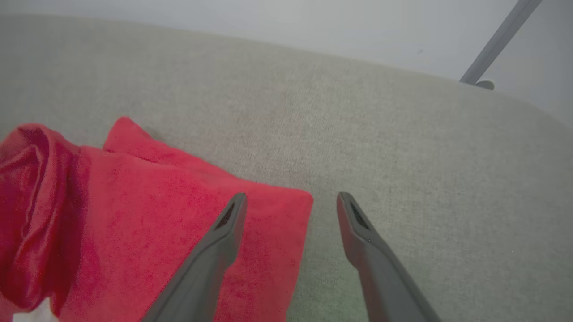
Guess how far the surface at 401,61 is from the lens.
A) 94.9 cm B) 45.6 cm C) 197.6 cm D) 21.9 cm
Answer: B)
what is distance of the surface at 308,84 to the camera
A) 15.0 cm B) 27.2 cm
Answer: B)
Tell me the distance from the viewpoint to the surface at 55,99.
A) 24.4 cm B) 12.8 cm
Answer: A)
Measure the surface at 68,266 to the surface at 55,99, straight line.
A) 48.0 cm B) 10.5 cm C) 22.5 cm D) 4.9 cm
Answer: C)
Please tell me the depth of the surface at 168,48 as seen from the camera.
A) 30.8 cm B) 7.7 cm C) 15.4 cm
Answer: A)
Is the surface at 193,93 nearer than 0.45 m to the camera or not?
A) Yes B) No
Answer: A)
